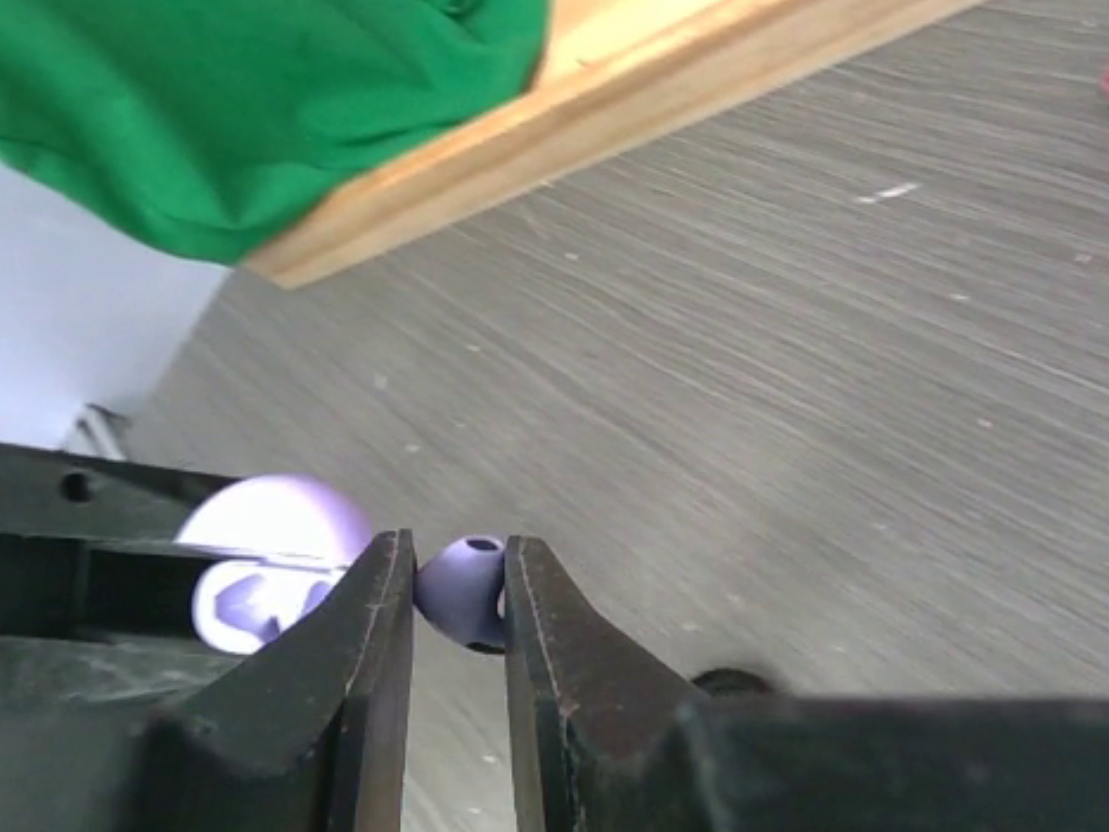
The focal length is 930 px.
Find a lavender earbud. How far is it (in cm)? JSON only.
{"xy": [456, 593], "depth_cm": 14.2}
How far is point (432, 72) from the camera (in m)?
0.58
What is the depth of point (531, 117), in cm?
47.6
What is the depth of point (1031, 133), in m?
0.36
